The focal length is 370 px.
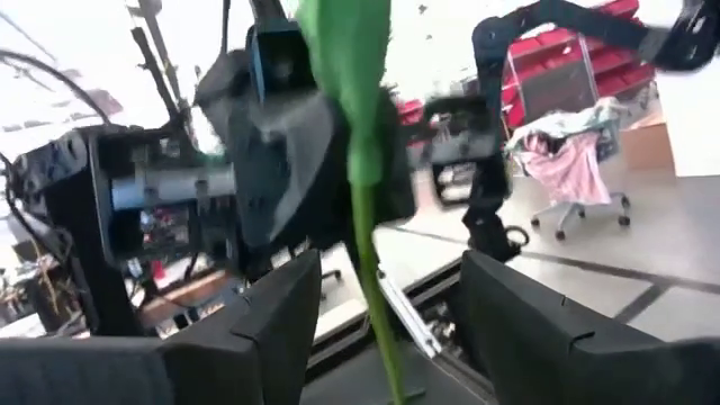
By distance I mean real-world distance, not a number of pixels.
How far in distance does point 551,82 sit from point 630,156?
0.935 metres

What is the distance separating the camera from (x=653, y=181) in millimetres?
2869

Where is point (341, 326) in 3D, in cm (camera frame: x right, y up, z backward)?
(-3.5, -20.5, -61.9)

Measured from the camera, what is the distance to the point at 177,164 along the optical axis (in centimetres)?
15.8

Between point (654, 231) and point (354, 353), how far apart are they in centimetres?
242.4

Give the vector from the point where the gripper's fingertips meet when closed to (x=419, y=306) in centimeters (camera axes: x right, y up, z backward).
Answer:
(8.4, -14.8, -49.5)

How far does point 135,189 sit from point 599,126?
280.2 cm

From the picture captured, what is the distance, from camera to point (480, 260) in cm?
9.5

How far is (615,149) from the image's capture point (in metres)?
2.510

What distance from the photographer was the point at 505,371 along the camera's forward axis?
79 millimetres

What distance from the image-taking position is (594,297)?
1802 mm

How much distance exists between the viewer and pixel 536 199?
10.365 feet

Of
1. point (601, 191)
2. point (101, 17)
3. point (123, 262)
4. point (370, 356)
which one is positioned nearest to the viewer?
point (123, 262)

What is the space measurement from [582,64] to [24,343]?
4.086 metres

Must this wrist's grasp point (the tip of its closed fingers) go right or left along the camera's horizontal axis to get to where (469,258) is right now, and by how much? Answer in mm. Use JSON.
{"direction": "right", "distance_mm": 19}

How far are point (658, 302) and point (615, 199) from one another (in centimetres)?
128.2

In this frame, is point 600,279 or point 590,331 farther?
point 600,279

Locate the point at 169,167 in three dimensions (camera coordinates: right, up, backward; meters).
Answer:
(-0.083, 0.017, -0.157)

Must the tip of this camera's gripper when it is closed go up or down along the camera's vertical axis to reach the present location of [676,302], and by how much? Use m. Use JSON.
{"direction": "down", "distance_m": 0.400}

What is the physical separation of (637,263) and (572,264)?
0.321 m

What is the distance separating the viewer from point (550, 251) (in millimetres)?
2434

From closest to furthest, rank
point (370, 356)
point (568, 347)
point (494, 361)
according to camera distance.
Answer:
1. point (568, 347)
2. point (494, 361)
3. point (370, 356)

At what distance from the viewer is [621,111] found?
244.6 centimetres

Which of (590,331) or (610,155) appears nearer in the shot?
(590,331)

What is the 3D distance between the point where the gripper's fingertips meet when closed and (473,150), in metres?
0.103

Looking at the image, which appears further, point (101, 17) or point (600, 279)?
point (101, 17)

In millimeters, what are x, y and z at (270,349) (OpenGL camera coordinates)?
(-16, -25, -62)
